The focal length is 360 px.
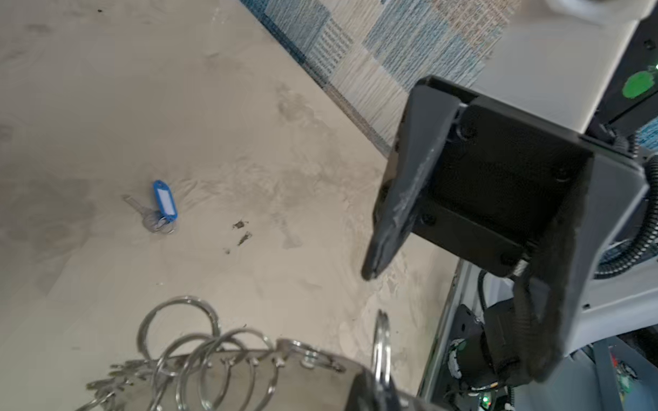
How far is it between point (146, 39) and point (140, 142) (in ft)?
0.62

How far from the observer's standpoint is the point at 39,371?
0.32 m

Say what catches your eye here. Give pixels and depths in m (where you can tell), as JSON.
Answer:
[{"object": "plate", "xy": [254, 406]}, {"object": "blue tag", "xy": [163, 203], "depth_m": 0.430}]

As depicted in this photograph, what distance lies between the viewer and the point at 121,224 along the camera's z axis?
404 mm

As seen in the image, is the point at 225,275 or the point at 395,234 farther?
the point at 225,275

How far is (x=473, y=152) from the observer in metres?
0.15

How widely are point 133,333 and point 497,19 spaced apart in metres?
0.65

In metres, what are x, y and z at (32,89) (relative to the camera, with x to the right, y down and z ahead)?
(-0.319, -0.120, 0.429)

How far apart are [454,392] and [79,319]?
440mm

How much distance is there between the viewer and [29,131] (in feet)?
1.33

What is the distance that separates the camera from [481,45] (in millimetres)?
605

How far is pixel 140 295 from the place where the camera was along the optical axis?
38.0cm

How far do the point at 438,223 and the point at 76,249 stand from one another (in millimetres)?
350

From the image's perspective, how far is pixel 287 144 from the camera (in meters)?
0.60

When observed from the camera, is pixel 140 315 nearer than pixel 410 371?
Yes

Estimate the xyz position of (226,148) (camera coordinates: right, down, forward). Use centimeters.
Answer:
(-14.1, -7.8, 53.1)

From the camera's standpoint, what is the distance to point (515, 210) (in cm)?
15.6

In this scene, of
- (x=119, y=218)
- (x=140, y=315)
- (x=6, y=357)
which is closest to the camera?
(x=6, y=357)
